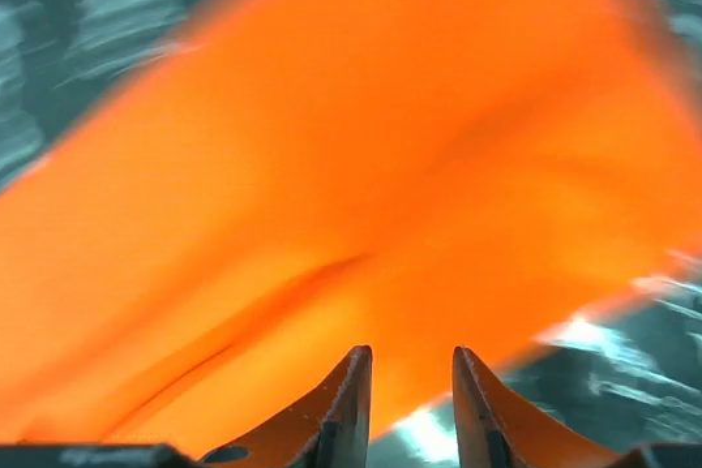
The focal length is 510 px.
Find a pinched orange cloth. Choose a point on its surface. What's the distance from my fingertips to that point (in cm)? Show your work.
Where the fingertips would meet: at (410, 359), depth: about 14.9 cm
Pinched orange cloth: at (412, 166), depth: about 23.4 cm
Ahead = object depth - fingertip depth = 23.4 - 14.9 = 8.5 cm
Right of the fingertips: about 0.0 cm
Down from the fingertips: about -7.7 cm
Distance = sqrt(ahead^2 + right^2 + down^2) = sqrt(8.5^2 + 0.0^2 + (-7.7)^2) = 11.5 cm
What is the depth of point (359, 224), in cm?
24.5
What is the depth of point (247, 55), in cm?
22.3
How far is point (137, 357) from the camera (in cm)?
27.9
